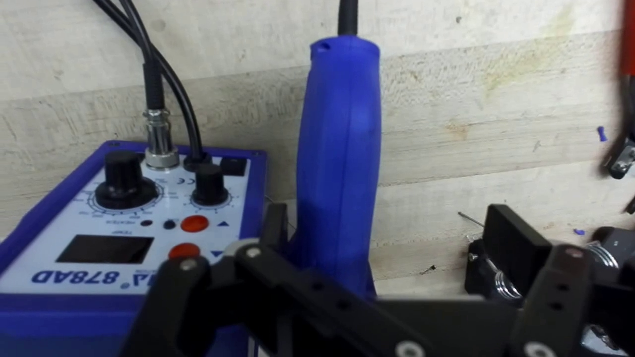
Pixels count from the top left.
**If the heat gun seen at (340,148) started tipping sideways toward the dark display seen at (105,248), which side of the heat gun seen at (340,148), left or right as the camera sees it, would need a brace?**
left

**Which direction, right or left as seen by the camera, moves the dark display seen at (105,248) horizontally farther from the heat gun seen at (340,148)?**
left

